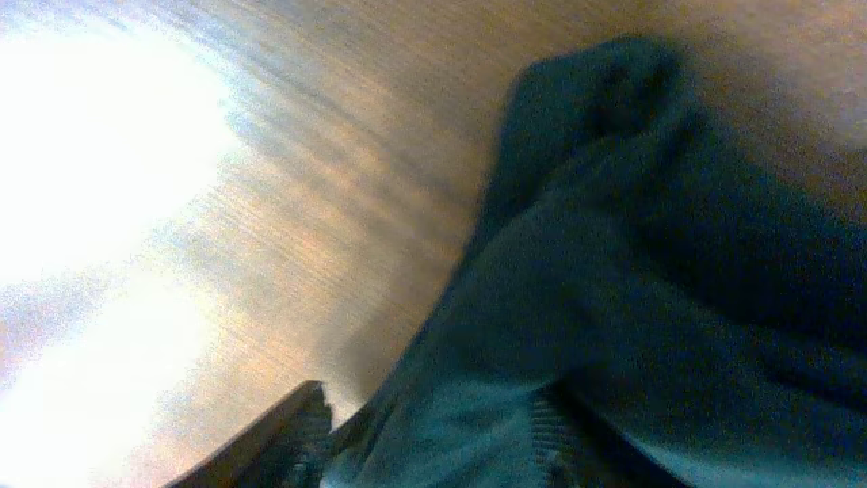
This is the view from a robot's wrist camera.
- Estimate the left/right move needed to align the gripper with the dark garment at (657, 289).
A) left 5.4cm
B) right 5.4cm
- B
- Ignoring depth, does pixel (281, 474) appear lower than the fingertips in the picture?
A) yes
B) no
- A
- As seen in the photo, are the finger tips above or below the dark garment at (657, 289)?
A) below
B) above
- A
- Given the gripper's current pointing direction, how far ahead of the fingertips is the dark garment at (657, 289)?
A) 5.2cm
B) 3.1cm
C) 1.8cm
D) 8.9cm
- C
